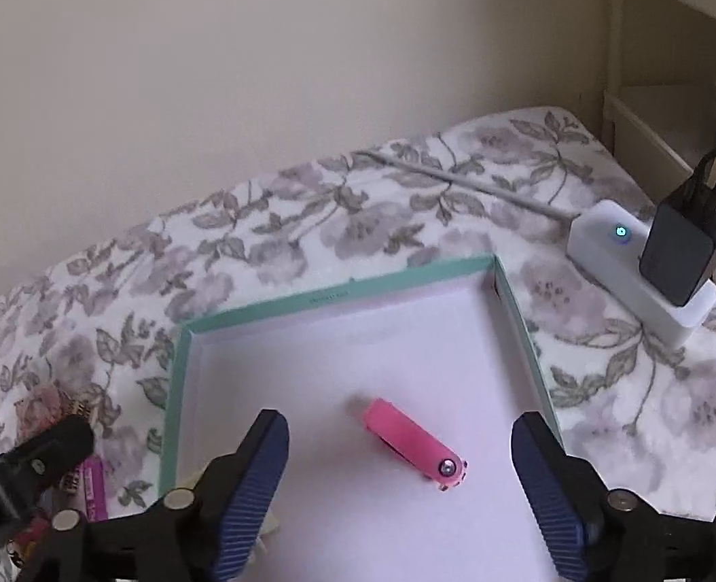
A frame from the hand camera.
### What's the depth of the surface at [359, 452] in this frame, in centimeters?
Approximately 23.4 centimeters

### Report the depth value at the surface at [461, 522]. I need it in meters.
Approximately 0.194 meters

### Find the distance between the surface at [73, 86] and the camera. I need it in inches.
Approximately 13.5 inches

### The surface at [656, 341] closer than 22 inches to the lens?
Yes

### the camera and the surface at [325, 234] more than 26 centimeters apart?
Yes

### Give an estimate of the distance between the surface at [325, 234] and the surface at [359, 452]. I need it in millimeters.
Approximately 189 millimeters

